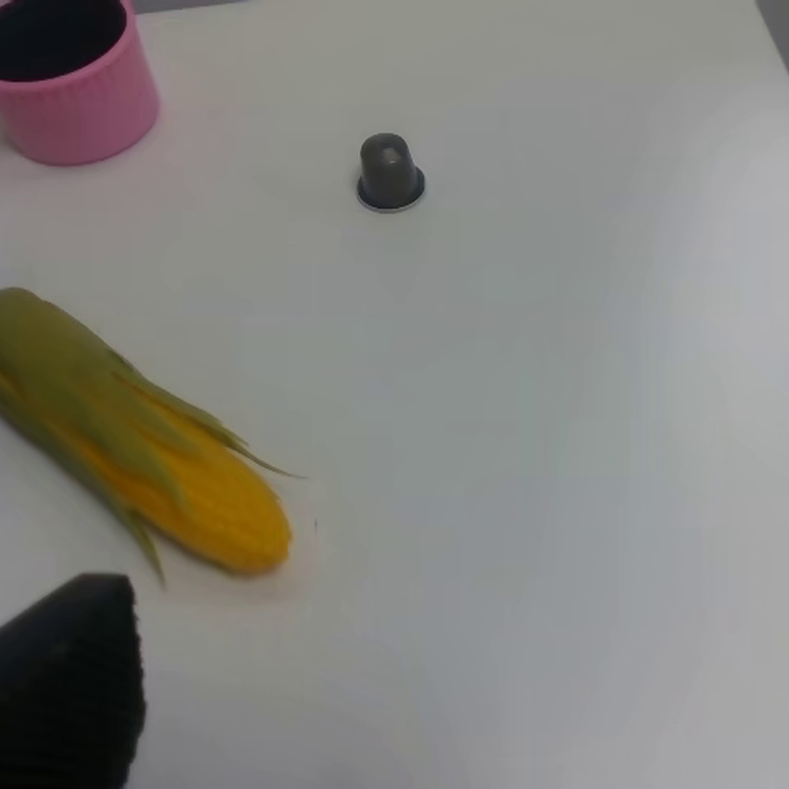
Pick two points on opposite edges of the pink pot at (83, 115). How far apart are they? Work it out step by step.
Real size ~ 7.9 cm
Edges: (7, 127), (147, 64)
Size in the image = sqrt((147 - 7)**2 + (127 - 64)**2) = 154 px
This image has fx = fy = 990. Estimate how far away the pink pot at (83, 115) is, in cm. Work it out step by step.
Distance from the camera = focal length * real size / size in the image = 990 * 7.9 / 154 = 50.8 cm
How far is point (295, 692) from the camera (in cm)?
37.4
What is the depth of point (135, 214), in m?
0.526
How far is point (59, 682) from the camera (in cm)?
9.9
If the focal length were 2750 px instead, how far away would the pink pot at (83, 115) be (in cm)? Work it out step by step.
Distance from the camera = focal length * real size / size in the image = 2750 * 7.9 / 154 = 141.1 cm
